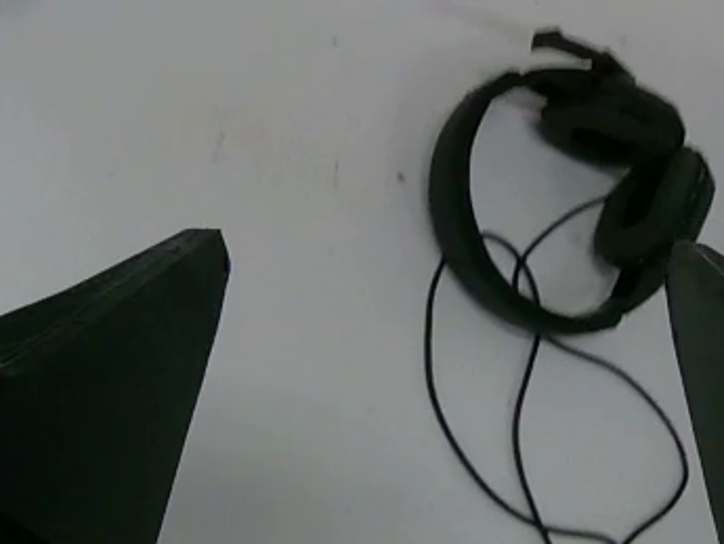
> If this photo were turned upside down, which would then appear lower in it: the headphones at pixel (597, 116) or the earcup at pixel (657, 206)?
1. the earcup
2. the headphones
2
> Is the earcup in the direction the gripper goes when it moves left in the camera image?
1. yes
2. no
2
